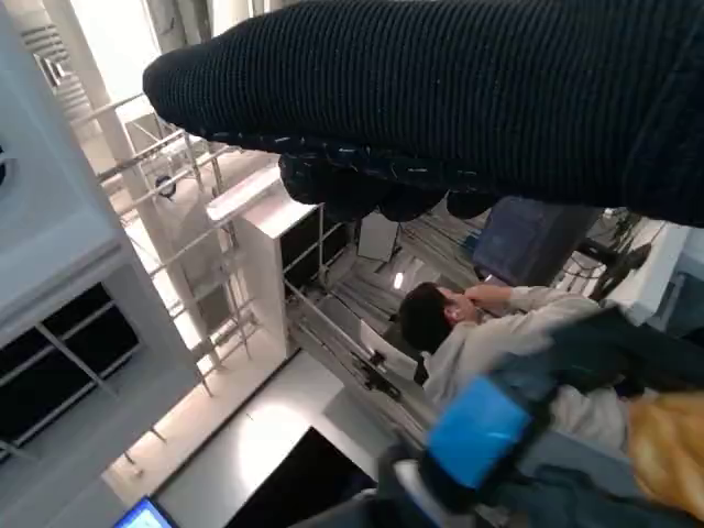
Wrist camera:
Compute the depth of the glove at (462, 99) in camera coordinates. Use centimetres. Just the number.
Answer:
5.7
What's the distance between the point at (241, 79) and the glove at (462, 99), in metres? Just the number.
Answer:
0.035
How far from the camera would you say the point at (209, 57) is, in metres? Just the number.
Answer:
0.074
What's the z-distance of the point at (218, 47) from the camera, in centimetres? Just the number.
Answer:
7.3
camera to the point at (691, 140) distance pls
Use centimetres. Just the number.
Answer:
4.8
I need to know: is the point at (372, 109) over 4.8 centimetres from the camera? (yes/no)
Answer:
yes
